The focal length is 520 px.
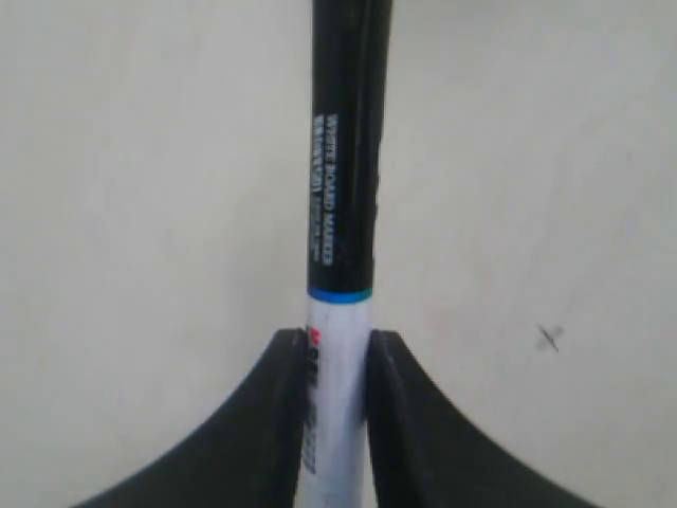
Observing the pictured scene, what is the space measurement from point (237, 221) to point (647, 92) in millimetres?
126

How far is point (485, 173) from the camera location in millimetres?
148

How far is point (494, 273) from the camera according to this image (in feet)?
0.507

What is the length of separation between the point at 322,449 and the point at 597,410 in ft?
0.292

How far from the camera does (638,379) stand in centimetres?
14.9

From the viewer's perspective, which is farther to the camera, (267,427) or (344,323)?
(344,323)

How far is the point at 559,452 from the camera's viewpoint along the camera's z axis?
0.164 metres

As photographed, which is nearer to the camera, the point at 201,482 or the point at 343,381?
the point at 201,482

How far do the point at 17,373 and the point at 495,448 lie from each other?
24.4 cm

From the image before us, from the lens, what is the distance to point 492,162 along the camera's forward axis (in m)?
0.146

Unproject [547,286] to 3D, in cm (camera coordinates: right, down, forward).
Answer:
(6.0, 1.6, 15.0)

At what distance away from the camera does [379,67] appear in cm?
10.0

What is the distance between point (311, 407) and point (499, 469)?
0.056 metres

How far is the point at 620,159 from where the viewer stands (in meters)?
0.135

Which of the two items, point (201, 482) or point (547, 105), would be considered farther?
point (547, 105)

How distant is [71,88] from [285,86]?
8.5 centimetres

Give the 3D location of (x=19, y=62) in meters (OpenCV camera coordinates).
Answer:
(-0.117, -0.062, 0.195)

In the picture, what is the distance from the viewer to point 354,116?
3.88 inches

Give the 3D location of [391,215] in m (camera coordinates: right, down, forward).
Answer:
(0.017, -0.005, 0.161)

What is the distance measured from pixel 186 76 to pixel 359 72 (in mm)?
95

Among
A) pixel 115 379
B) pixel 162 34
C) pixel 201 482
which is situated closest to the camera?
pixel 201 482

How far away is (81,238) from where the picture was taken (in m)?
0.208

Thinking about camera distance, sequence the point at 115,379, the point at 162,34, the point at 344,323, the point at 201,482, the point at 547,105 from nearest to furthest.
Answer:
the point at 201,482, the point at 344,323, the point at 547,105, the point at 162,34, the point at 115,379
